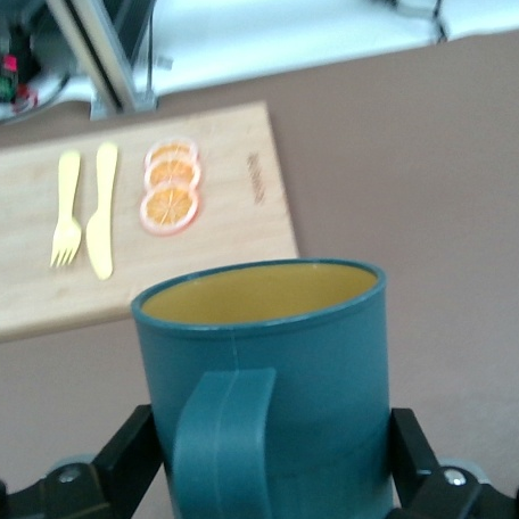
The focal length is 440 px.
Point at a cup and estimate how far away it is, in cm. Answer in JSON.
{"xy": [265, 354], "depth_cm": 10.3}
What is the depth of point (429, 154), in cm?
46.1
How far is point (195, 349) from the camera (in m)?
0.105
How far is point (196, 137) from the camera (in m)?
0.481
